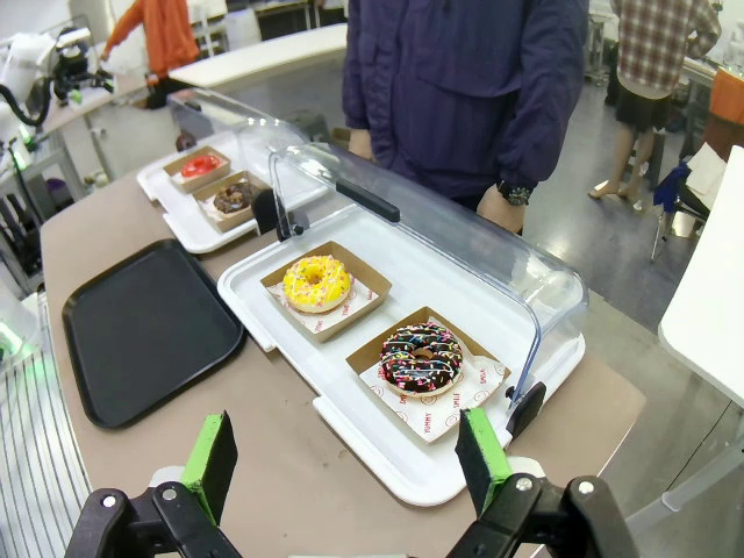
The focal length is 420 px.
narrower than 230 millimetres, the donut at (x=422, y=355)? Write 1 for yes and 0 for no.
1
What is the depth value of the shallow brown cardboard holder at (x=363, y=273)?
~596 millimetres
